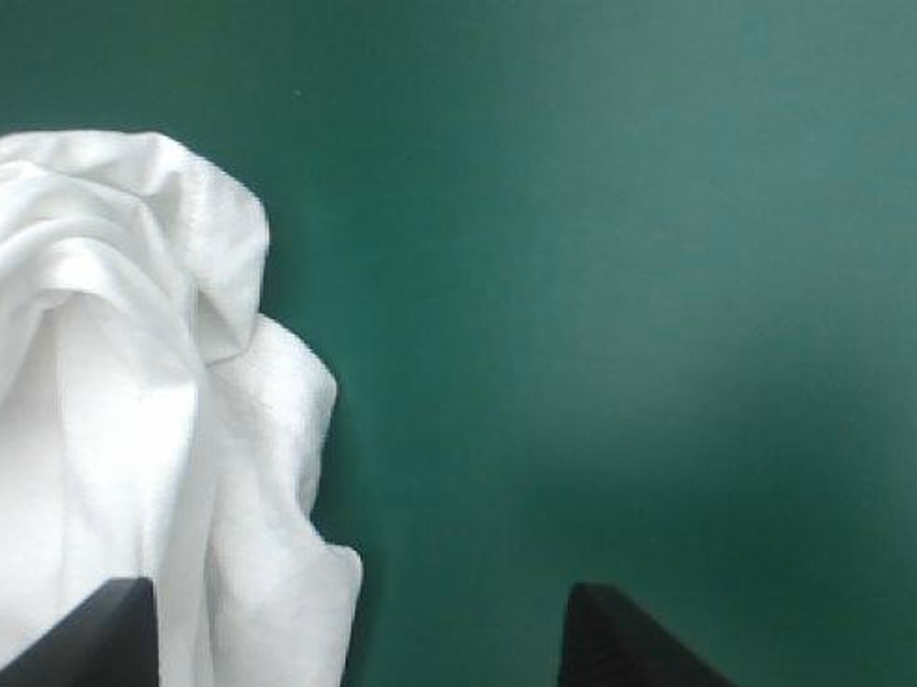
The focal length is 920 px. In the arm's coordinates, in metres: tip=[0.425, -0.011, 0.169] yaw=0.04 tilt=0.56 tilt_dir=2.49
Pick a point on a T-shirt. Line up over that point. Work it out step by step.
T-shirt: at (36, 376)
Spot straight below the gripper: (535, 546)
Error right in the picture ≈ -0.093 m
Error up in the picture ≈ 0.036 m
Picture right, in the arm's axes = (cos(yaw), sin(yaw)) = (cos(0.04), sin(0.04)) = (0.999, 0.040)
Picture up, in the arm's axes = (-sin(yaw), cos(yaw)) = (-0.040, 0.999)
Move = error right × picture right + error up × picture up = -0.093 × (0.999, 0.040) + 0.036 × (-0.040, 0.999) = (-0.094, 0.032) m
Target = tip + move = (0.425, -0.011) + (-0.094, 0.032) = (0.331, 0.021) m
Length of the move = √((-0.094)² + 0.032²) = 0.099 m
Already lined up (within 0.02 m)? 0.099 ≥ 0.02, so no
